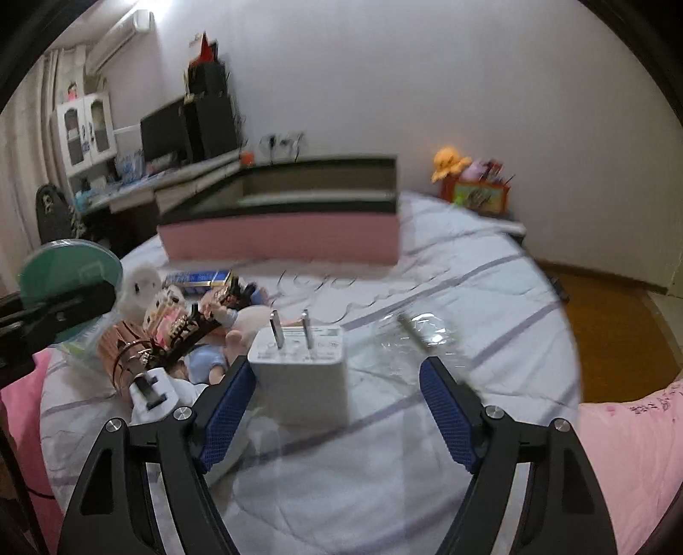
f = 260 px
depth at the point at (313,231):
215 millimetres
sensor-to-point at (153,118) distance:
1100 millimetres
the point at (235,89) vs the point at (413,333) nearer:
the point at (413,333)
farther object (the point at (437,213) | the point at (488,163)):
the point at (488,163)
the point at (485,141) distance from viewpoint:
1001 millimetres
